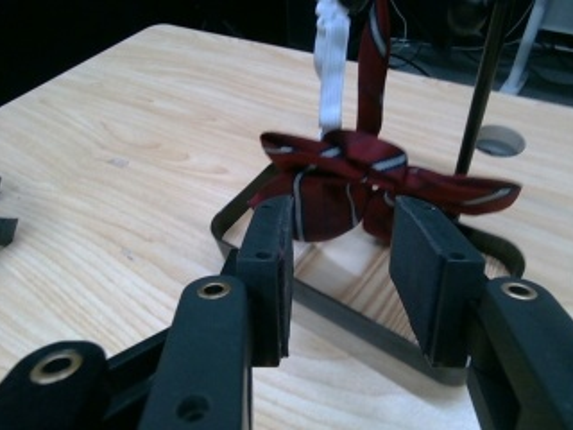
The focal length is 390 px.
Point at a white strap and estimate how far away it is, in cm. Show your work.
Position in the image: (332, 61)
Edge pixels: (316, 68), (345, 69)
Size in the image = √((345 − 316)² + (69 − 68)²) = 29 px
Actual size ≈ 1.4 cm
Distance = focal length × actual size / size in the image = 390 × 1.4 / 29 = 18.8 cm
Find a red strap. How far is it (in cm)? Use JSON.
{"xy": [371, 54], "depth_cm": 16.8}
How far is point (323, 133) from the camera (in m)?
0.199
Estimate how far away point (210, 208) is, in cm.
33.5
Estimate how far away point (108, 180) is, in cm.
37.3
